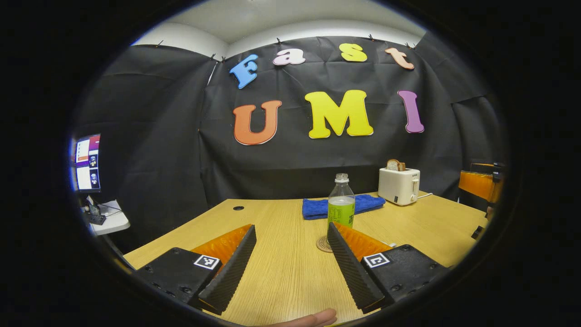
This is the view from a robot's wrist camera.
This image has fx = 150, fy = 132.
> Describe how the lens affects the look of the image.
Fisheye distortion with dark, rounded borders
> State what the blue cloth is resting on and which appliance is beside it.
The blue cloth is on the wooden table, next to the white toaster.
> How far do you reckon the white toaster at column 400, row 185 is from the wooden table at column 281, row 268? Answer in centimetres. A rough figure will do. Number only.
54
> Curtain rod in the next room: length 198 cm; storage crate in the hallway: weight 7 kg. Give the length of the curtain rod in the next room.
198 cm
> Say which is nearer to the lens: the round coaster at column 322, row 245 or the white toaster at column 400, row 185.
round coaster
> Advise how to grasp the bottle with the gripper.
Close the jaws gently around the middle of its body, keeping it upright so it isn't crushed or tipped.
